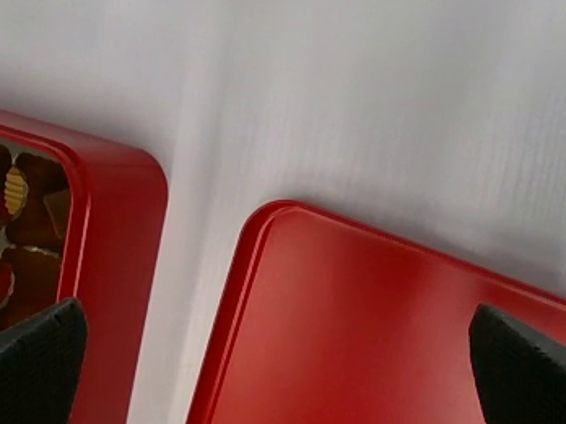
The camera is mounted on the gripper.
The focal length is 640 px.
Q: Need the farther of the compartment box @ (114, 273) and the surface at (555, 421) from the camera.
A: The compartment box @ (114, 273) is the more distant one.
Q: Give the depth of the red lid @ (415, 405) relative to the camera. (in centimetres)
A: The red lid @ (415, 405) sits about 25.2 cm away.
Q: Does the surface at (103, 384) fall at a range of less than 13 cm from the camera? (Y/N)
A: N
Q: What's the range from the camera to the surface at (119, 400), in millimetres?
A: Looks like 309 mm.
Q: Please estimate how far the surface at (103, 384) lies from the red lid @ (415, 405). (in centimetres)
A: approx 14.3 cm
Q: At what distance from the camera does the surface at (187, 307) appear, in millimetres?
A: Somewhere near 301 mm.
